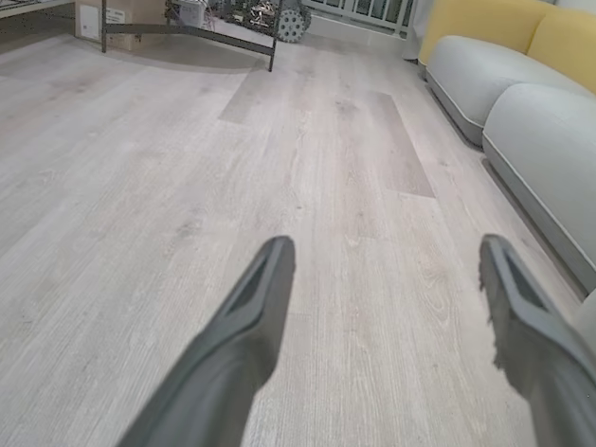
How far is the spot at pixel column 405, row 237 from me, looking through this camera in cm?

117.3 cm

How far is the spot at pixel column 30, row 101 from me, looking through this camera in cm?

151.7 cm

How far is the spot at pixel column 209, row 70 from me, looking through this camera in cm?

214.1 cm

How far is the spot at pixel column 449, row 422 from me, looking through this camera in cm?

71.0 cm

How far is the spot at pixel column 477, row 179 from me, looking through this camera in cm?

158.1 cm

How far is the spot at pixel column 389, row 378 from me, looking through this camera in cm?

77.8 cm

